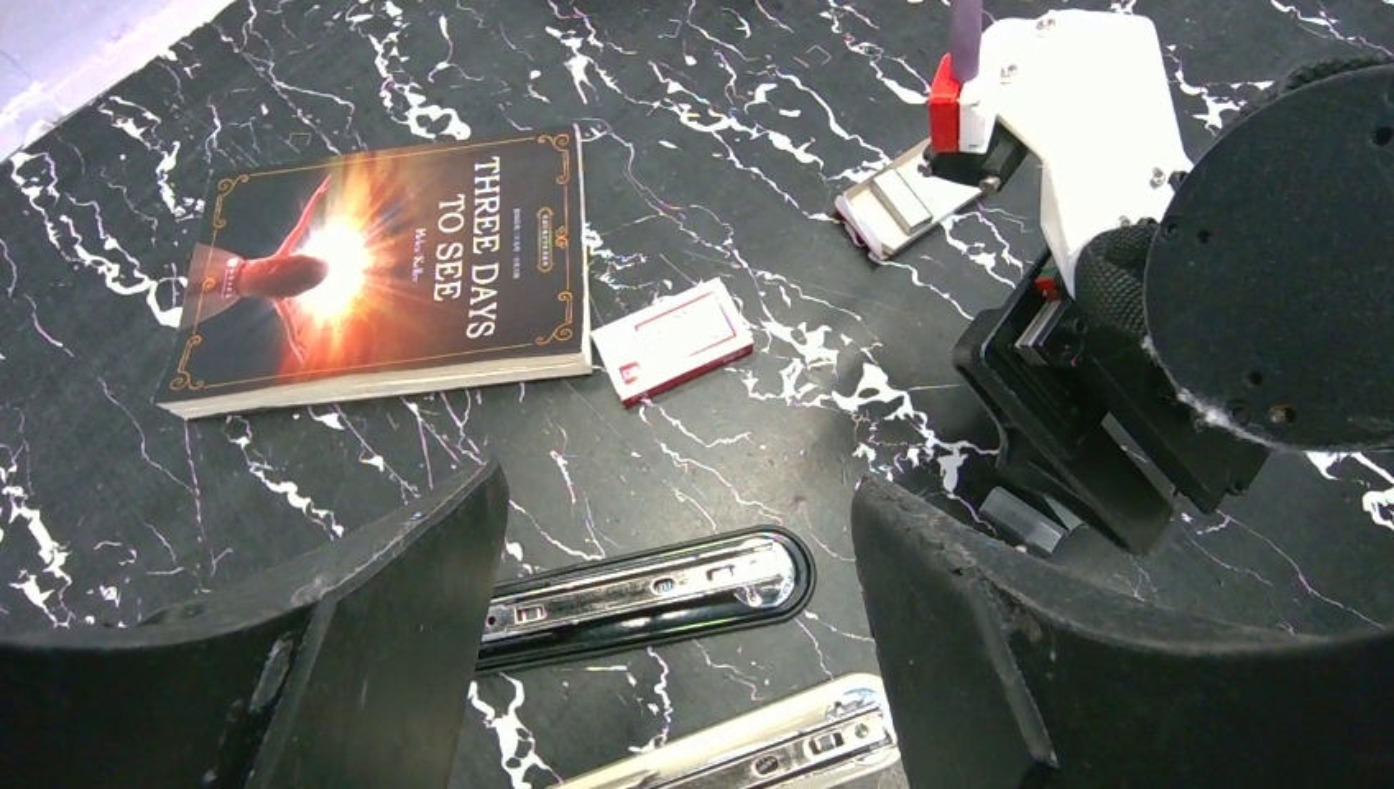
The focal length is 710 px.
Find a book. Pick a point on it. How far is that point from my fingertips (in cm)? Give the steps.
Where the fingertips would meet: pixel (672, 486), depth ≈ 14.9 cm
Book: pixel (390, 262), depth ≈ 36.3 cm
Ahead = object depth − fingertip depth = 36.3 − 14.9 = 21.4 cm
Right of the fingertips ≈ -14.8 cm
Down from the fingertips ≈ -8.9 cm
Distance = √(ahead² + right² + down²) = √(21.4² + (-14.8)² + (-8.9)²) = 27.5 cm
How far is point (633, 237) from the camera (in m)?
0.370
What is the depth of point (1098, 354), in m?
0.200
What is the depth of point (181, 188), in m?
0.403
